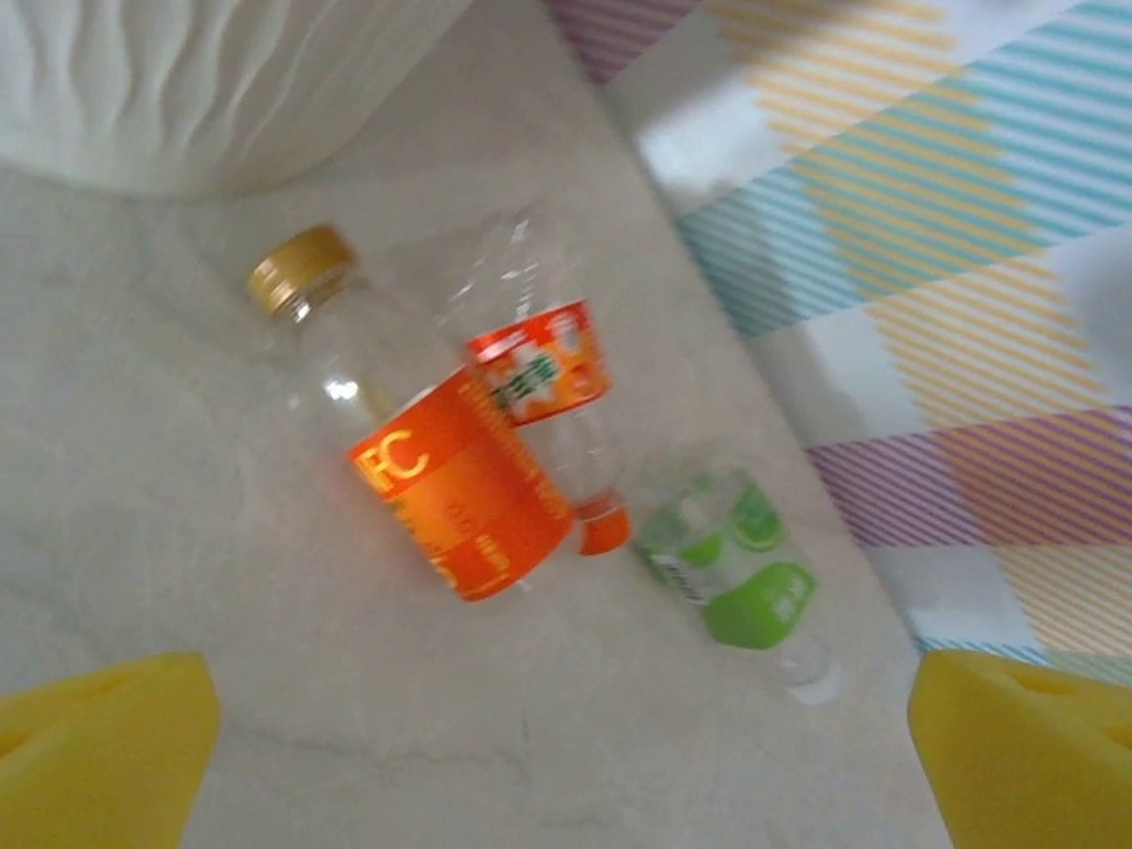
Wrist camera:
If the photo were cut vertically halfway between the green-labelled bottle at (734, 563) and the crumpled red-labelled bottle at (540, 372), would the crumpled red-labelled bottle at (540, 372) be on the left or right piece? Left.
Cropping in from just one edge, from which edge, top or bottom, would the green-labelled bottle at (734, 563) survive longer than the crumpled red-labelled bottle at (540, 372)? Top.
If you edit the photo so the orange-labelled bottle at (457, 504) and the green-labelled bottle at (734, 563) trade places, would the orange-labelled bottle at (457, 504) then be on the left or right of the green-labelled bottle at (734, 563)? Right.
